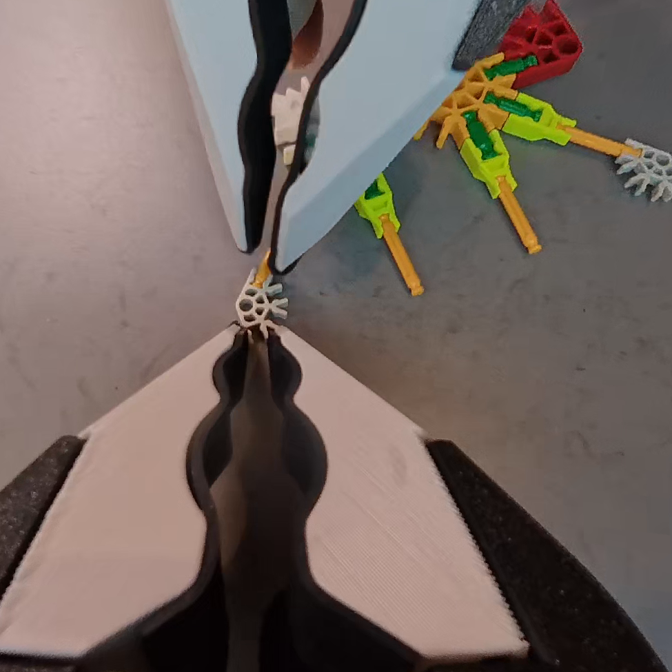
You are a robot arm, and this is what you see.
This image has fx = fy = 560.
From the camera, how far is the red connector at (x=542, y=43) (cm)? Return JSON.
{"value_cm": 19.5}
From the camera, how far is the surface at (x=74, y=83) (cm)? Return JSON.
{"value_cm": 18.0}
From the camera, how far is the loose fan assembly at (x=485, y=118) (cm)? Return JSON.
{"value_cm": 18.2}
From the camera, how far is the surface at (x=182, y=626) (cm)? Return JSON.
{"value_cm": 6.3}
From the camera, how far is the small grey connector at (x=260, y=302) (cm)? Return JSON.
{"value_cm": 15.8}
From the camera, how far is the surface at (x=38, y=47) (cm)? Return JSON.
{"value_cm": 18.4}
